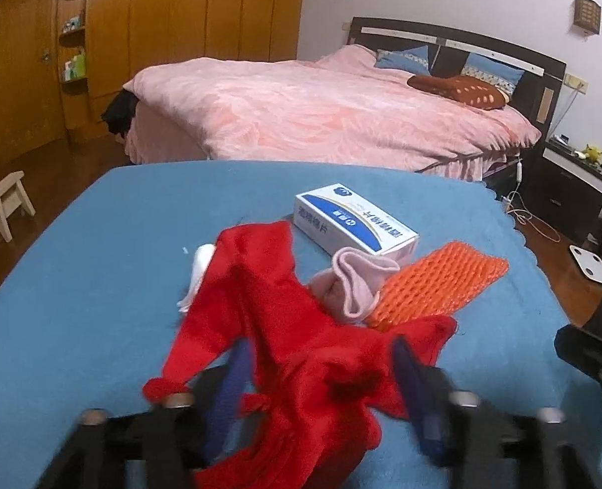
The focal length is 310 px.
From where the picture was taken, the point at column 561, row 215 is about 130.8 centimeters away.
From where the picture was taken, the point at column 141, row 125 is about 113.8 centimeters away.
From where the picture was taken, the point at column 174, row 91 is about 72.6 centimeters away.
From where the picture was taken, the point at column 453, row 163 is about 86.2 centimeters away.
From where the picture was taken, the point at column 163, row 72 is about 113.7 centimeters away.
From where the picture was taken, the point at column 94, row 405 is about 13.6 centimeters away.
